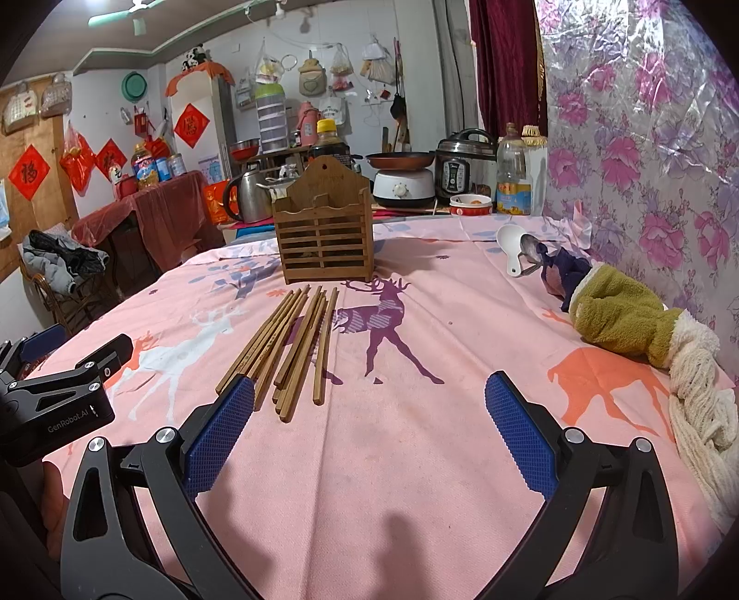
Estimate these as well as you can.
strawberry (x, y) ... not in view
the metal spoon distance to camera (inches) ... 18
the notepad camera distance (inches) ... not visible
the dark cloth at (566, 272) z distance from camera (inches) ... 11
